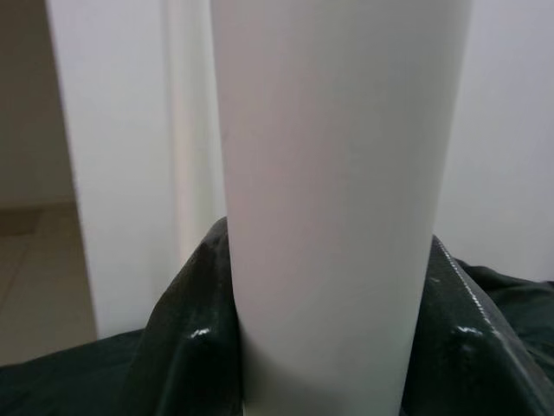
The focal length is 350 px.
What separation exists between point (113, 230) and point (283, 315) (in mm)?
466

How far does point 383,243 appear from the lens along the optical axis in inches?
2.11

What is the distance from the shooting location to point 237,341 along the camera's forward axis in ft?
0.204

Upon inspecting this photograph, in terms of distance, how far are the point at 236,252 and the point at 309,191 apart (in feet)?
0.056

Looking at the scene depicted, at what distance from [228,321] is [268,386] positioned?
0.048 feet

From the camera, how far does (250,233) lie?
56 millimetres

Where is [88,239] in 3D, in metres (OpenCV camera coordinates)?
(-0.255, 0.041, 0.456)

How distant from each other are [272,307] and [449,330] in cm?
2.8

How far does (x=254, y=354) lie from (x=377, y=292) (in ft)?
0.078

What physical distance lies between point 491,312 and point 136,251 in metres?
0.485

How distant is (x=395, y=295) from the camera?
2.20 inches

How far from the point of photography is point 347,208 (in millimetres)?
52

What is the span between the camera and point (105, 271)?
46.9 cm

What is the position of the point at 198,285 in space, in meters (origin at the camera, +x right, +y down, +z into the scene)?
(-0.015, 0.014, 0.061)

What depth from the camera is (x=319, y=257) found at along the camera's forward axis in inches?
2.08

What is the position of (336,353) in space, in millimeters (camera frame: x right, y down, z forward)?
(9, 23, 57)

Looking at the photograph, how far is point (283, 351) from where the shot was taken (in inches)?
2.26

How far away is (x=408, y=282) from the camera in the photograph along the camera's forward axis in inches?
2.23
